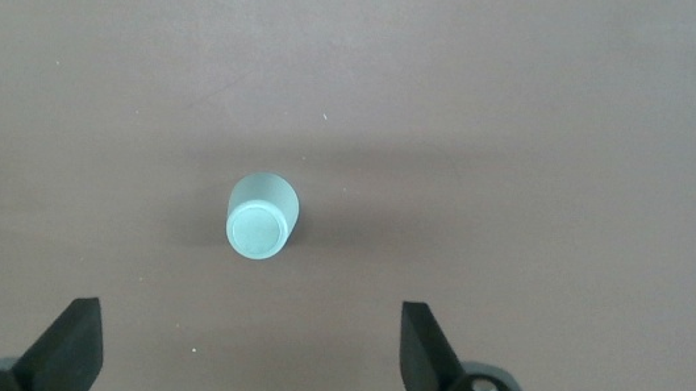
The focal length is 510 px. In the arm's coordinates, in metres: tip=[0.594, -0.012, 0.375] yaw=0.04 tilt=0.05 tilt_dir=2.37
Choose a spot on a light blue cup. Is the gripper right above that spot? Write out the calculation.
Light blue cup: pixel (262, 202)
Going straight down, the gripper lands at: (288, 156)
Error right in the image ≈ -0.022 m
Error up in the image ≈ -0.029 m
Image right, in the arm's axes = (cos(yaw), sin(yaw)) = (cos(0.04), sin(0.04)) = (0.999, 0.040)
Image up, in the arm's axes = (-sin(yaw), cos(yaw)) = (-0.040, 0.999)
Move = error right × image right + error up × image up = -0.022 × (0.999, 0.040) + (-0.029) × (-0.040, 0.999) = (-0.021, -0.030) m
Goal = tip + move = (0.594, -0.012) + (-0.021, -0.030) = (0.573, -0.042) m
Length of the move = √((-0.021)² + (-0.030)²) = 0.037 m
Lined up (within 0.02 m)? 0.037 ≥ 0.02, so no
